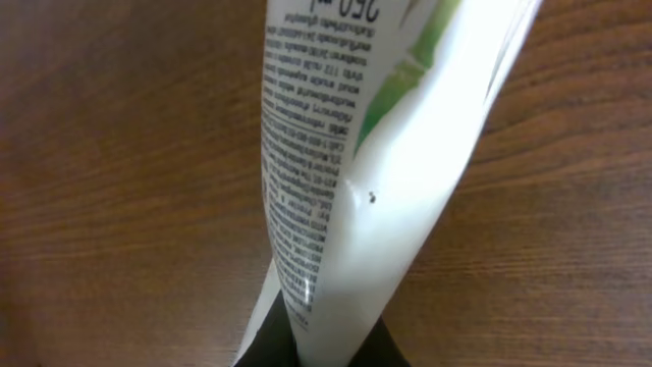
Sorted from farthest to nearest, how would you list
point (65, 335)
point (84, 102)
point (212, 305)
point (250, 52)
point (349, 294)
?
point (65, 335), point (84, 102), point (212, 305), point (250, 52), point (349, 294)

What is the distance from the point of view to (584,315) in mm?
92

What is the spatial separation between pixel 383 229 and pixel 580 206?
0.06 m

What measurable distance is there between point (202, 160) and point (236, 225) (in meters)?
0.03

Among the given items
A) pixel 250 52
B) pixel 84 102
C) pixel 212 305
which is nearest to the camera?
pixel 250 52

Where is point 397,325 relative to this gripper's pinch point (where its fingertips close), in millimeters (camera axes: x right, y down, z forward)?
(27, 16, 21)

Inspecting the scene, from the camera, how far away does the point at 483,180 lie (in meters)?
0.10

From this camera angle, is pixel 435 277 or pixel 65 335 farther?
pixel 65 335

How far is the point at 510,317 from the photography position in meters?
0.10

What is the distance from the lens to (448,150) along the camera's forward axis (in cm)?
6.6

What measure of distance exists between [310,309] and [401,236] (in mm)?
24

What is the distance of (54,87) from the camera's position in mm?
185

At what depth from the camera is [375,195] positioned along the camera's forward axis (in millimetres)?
63

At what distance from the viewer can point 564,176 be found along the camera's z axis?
91 millimetres

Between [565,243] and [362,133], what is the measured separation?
0.07 meters

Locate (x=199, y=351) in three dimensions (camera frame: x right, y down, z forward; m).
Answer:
(-0.061, 0.083, 0.161)

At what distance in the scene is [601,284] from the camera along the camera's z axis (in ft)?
0.29

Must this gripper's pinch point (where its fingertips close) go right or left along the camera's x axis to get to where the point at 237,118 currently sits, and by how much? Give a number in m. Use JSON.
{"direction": "left", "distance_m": 0.034}

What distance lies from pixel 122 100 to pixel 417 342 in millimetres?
170

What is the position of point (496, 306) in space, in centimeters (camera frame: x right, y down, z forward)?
(5.4, 3.9, 10.2)

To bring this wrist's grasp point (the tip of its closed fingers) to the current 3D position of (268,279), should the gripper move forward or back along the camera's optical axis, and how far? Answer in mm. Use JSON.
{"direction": "forward", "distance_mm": 43}

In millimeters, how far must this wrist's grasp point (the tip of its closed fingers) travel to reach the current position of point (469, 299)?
48

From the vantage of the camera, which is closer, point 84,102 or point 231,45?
point 231,45

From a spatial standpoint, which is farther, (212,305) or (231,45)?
(212,305)

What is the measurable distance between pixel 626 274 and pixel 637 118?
4.1 centimetres

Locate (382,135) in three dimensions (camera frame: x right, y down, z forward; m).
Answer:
(0.011, -0.009, 0.061)

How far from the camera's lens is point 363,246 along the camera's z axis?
2.54 inches
